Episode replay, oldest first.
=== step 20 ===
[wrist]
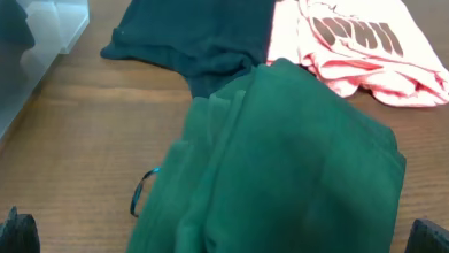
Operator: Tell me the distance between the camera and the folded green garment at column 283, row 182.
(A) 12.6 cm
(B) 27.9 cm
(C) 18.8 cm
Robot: C
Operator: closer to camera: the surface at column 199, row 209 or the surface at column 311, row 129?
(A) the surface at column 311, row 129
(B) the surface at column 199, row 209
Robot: B
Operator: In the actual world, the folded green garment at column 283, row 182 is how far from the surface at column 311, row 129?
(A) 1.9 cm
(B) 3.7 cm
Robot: B
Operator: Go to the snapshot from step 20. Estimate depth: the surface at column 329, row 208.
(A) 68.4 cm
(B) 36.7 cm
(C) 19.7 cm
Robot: C
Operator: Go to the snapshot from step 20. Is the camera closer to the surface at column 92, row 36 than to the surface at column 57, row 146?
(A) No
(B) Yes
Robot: A
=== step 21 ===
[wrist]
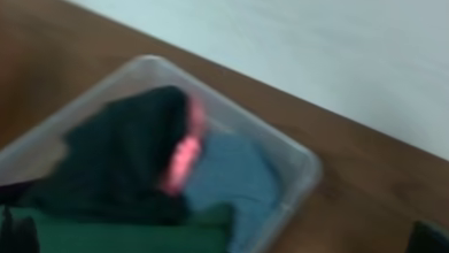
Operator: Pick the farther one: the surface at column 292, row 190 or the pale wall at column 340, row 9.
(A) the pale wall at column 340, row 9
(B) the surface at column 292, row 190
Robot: A
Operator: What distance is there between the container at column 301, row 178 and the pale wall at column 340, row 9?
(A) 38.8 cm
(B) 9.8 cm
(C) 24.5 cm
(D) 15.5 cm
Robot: C
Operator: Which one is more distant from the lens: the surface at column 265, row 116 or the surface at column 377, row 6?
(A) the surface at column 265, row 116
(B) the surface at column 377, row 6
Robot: A
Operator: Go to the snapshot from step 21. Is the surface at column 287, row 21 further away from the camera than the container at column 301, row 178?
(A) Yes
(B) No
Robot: A
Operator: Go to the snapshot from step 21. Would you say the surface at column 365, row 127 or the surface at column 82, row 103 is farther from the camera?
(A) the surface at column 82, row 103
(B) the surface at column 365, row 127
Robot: B
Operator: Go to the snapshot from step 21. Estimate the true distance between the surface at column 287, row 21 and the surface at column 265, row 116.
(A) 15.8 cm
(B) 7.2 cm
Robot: A
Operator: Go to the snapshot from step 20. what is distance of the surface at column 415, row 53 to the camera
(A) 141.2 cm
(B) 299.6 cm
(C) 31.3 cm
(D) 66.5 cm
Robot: C
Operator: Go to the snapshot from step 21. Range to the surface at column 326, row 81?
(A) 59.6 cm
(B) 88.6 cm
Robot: A
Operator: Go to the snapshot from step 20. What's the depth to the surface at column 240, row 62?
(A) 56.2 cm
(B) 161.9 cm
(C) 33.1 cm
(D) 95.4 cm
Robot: C
